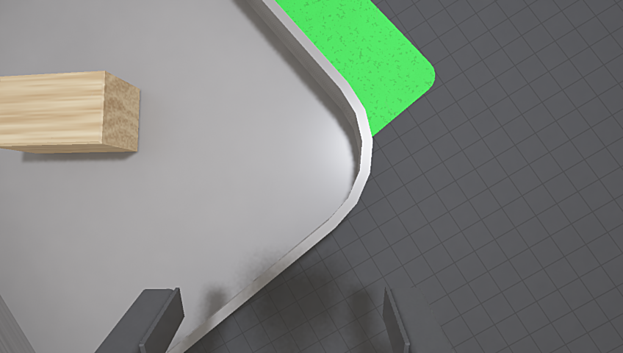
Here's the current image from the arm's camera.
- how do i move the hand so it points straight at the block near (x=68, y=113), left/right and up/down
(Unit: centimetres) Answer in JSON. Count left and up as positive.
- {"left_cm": 13.2, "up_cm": 5.1}
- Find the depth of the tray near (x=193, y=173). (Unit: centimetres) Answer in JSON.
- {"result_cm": 19.6}
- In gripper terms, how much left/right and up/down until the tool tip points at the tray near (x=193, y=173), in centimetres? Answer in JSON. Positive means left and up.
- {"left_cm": 6.8, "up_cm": 1.1}
